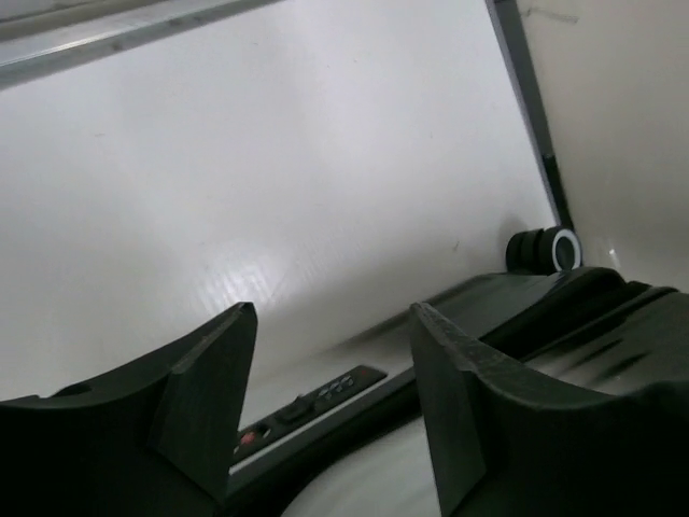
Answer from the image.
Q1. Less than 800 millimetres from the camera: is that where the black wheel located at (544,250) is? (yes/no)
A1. yes

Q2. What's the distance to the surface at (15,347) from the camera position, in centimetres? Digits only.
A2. 20.8

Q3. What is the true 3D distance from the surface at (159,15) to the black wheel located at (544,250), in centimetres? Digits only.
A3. 35.6

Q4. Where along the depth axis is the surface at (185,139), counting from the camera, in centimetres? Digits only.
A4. 24.8

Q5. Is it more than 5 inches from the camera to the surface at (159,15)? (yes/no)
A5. yes

